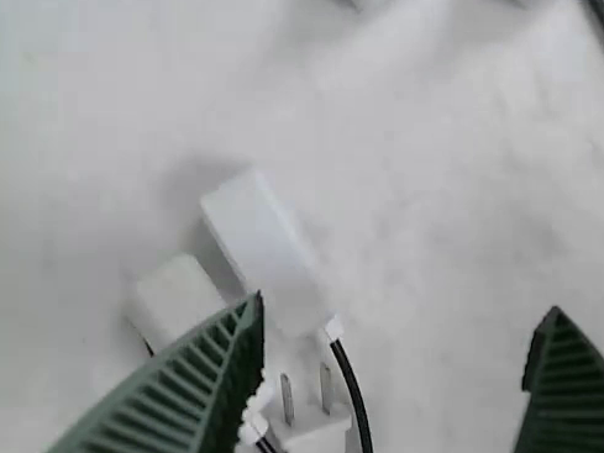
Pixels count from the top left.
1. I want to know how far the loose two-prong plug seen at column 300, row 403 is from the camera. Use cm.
17.0cm.
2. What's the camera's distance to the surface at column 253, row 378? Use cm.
11.4cm.
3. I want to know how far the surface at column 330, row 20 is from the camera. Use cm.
15.9cm.
